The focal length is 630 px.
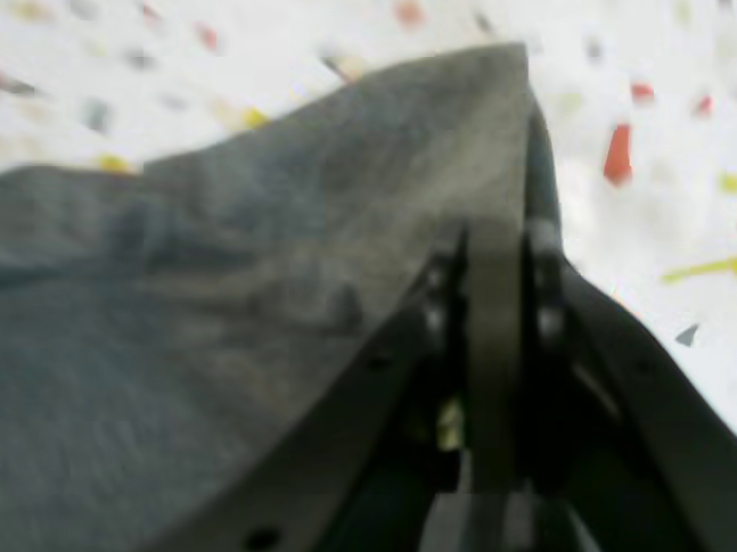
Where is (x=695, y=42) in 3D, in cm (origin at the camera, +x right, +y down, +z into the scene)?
(10.6, -7.7, 19.1)

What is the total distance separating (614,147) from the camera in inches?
7.73

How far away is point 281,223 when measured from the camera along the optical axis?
0.654ft

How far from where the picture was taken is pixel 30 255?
21.8cm

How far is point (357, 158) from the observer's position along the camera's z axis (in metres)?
0.194

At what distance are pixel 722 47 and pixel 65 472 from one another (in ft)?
0.804

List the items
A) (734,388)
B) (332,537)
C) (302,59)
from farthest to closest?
1. (302,59)
2. (734,388)
3. (332,537)

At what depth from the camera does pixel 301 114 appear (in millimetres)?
217

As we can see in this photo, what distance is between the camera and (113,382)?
0.681ft

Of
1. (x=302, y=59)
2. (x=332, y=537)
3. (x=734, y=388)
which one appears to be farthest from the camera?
(x=302, y=59)

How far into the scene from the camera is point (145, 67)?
0.819 feet

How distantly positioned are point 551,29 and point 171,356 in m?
0.160

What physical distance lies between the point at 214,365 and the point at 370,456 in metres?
0.137

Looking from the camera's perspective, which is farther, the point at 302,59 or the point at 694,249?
the point at 302,59

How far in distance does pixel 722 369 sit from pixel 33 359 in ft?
0.701

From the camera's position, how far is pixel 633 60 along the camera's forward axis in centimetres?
19.7

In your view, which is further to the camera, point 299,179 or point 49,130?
point 49,130

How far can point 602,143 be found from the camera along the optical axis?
0.198m

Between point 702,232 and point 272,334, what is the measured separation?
138mm

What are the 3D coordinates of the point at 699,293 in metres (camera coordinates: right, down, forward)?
(0.106, 0.005, 0.183)

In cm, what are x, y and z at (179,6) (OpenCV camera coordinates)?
(-6.3, -9.5, 24.8)

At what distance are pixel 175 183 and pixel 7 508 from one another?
111mm

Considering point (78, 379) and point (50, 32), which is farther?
point (50, 32)
